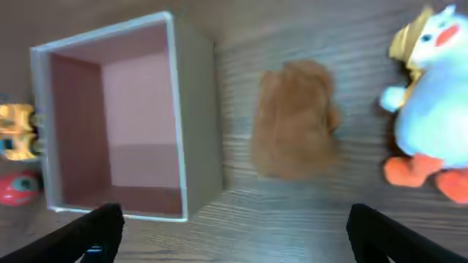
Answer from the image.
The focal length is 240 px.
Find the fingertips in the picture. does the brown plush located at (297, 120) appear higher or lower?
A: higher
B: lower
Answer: A
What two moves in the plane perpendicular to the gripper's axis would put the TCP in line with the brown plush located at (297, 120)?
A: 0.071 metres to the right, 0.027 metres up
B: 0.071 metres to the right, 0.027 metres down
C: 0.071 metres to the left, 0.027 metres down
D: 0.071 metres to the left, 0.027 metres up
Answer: B
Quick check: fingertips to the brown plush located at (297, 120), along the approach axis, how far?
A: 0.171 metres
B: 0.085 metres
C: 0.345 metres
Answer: A
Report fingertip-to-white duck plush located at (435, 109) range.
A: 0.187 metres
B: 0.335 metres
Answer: A
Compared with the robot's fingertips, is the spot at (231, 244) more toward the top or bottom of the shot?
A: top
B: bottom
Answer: B
